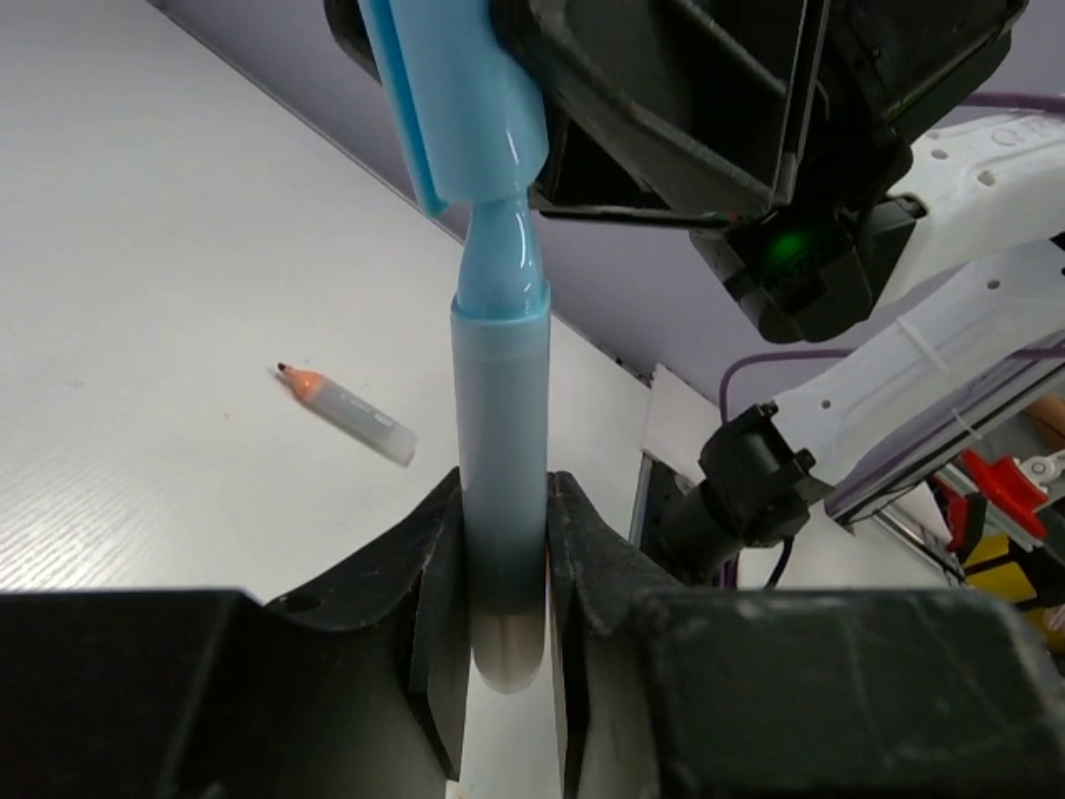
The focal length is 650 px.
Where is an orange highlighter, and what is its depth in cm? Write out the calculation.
Location: (330, 400)
Edges: (277, 368), (413, 453)
Size in the image = √((413 - 277)² + (453 - 368)²) = 160 px
Real size ≈ 10.4 cm
Distance from the camera = focal length × real size / size in the image = 650 × 10.4 / 160 = 42.2 cm
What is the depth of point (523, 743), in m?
0.348
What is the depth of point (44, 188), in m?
0.409
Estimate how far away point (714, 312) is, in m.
0.751
